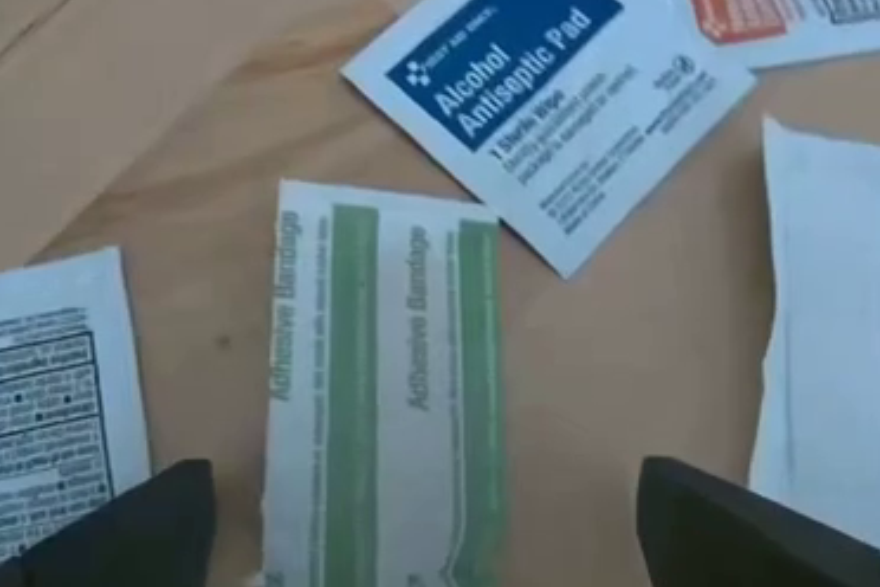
> Test item: indicate whether the alcohol pad packet near [547, 84] is located left or right of the gripper.
right
> How deep is the alcohol pad packet near [547, 84] relative to the fingertips, in the gripper's pointing direction in m?
0.039 m
> In the wrist-mounted camera's picture, how far above or below the tool's aim does the alcohol pad packet near [547, 84] appear in m?
up by 0.054 m
